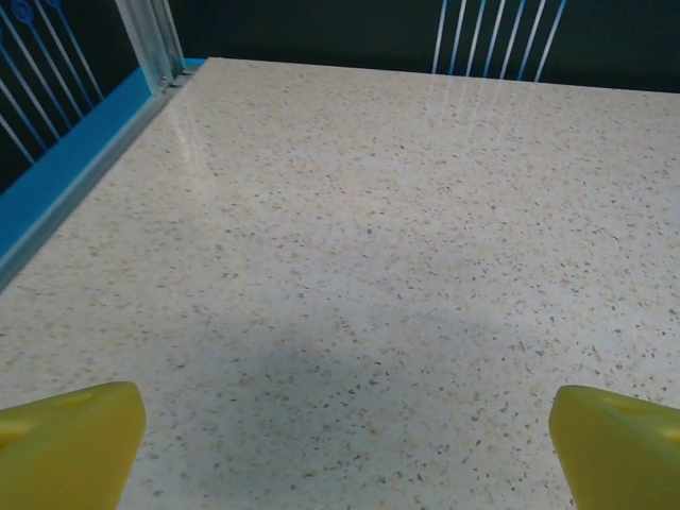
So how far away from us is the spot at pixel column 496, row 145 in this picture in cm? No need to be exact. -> 36
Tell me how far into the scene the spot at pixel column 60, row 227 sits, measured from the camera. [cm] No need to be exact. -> 30
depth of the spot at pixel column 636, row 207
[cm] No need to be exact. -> 30
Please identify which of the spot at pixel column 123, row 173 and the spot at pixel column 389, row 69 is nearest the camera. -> spot at pixel column 123, row 173
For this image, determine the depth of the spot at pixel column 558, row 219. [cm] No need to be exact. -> 30
